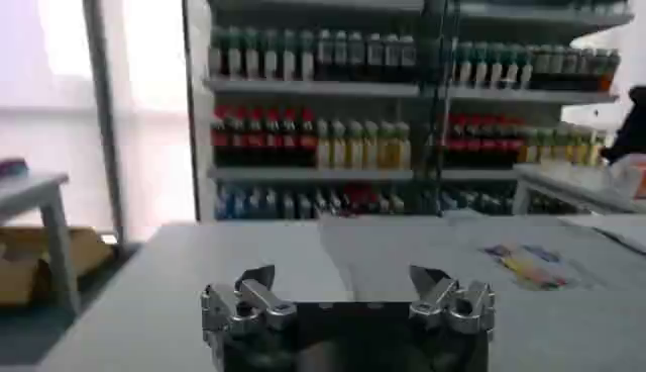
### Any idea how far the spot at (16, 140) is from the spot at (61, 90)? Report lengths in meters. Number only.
0.39

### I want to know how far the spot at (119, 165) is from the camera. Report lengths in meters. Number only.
1.90

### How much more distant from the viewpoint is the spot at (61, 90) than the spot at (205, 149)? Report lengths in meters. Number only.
0.39

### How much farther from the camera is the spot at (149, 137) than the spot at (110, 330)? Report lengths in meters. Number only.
1.54

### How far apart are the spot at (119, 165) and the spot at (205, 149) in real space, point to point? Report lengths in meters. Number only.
0.86

